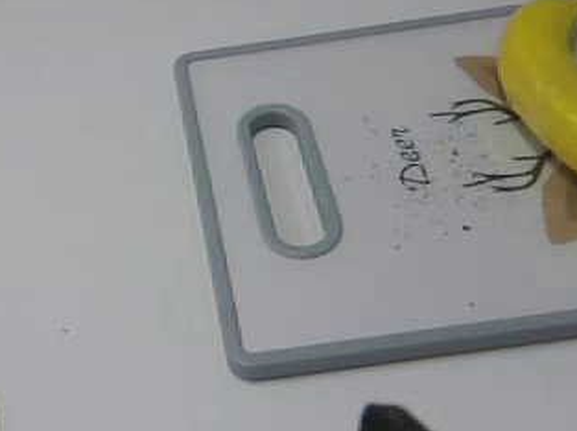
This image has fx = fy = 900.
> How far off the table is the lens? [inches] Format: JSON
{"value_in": 13.7}
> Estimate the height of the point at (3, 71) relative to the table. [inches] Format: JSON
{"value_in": 0.0}
